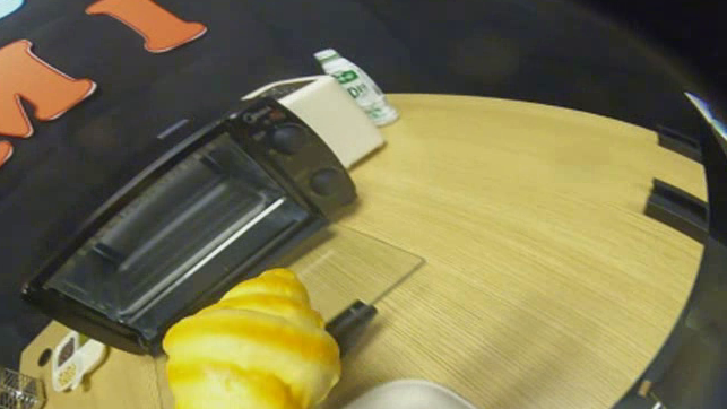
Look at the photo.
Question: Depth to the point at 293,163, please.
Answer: 355 millimeters

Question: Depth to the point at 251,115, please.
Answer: 328 millimeters

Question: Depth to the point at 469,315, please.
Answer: 265 millimeters

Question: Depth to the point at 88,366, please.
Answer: 390 millimeters

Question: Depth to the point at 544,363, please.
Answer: 212 millimeters

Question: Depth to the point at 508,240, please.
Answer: 308 millimeters

